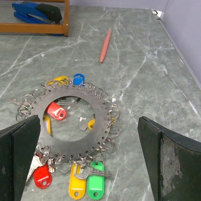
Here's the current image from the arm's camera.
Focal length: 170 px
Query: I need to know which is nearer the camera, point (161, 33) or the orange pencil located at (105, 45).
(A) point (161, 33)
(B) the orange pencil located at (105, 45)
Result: B
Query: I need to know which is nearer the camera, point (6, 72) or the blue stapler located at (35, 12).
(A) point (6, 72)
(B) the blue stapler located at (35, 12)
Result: A
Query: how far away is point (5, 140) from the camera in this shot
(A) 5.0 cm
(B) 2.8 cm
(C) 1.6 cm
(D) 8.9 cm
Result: D
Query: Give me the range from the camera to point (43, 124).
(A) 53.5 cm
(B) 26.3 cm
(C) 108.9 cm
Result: B
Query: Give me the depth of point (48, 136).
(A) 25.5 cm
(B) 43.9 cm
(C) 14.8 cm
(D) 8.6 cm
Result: A
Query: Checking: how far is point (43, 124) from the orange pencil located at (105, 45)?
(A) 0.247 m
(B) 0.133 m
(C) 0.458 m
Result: A
